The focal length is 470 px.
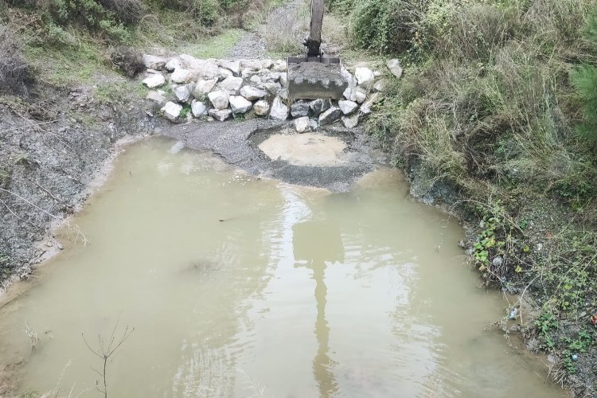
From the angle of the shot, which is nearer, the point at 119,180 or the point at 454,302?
the point at 454,302

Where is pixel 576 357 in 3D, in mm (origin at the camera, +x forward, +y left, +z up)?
(3461, -2070, -1181)

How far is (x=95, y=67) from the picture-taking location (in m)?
7.70

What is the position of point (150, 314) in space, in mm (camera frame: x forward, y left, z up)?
(4090, 1298, -1018)

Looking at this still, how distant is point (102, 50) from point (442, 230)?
6.41 meters

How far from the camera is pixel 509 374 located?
11.7 ft

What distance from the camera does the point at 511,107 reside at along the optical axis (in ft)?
16.8

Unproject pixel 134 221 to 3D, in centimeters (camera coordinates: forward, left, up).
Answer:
(535, 189, -26)

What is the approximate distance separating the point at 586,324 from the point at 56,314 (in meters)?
4.39

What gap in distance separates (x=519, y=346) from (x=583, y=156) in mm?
1928

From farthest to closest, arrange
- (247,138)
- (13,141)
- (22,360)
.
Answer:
(247,138), (13,141), (22,360)

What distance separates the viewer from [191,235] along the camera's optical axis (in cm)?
510

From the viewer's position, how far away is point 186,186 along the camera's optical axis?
6.09 metres

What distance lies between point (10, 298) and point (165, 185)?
236 centimetres

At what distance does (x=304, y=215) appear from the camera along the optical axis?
5.46 m

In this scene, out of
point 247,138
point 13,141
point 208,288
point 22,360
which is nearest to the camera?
point 22,360

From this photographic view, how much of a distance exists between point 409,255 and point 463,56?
9.80 feet

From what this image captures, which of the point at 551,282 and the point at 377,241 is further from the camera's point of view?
the point at 377,241

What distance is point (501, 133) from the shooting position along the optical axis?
523 centimetres

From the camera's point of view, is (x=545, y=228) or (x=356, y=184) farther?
(x=356, y=184)

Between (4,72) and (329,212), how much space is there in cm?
468

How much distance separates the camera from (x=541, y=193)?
179 inches

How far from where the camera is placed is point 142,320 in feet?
13.2
